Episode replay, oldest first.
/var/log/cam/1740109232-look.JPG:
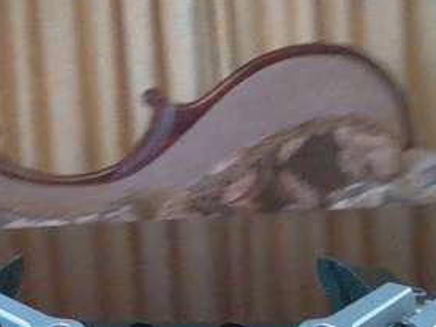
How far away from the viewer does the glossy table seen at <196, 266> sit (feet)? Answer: 2.1ft
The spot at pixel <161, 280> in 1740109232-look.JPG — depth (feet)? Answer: 2.0ft
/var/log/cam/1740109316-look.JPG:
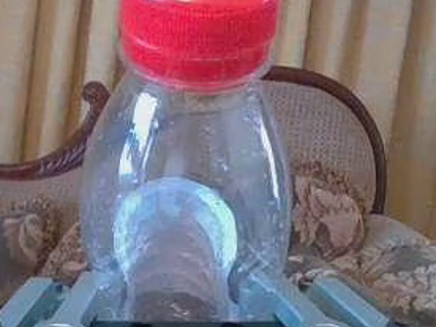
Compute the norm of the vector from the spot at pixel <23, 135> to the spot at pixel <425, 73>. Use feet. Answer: 4.8ft
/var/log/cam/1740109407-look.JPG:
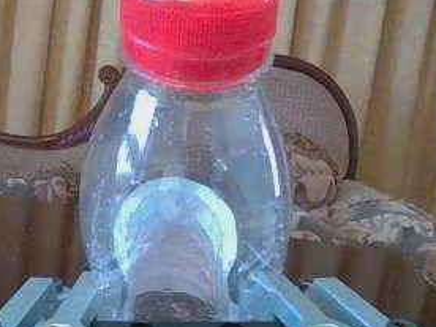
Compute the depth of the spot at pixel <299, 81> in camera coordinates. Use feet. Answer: 6.4ft
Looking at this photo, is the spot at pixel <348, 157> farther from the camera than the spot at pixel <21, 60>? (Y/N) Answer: N
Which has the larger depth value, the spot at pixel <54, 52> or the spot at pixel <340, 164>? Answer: the spot at pixel <54, 52>
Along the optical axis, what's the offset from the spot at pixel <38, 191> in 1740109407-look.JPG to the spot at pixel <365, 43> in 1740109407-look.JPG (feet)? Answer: 2.6ft
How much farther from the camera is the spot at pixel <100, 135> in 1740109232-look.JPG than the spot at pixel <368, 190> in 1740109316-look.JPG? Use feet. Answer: 2.7ft
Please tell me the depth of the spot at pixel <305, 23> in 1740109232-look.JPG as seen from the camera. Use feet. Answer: 8.3ft
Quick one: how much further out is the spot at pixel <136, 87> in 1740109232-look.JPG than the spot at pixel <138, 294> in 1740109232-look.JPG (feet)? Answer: 6.2ft
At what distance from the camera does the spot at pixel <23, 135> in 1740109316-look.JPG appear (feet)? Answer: 7.2ft
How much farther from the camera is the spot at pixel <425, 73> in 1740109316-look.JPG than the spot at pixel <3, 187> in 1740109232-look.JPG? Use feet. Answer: 1.0ft
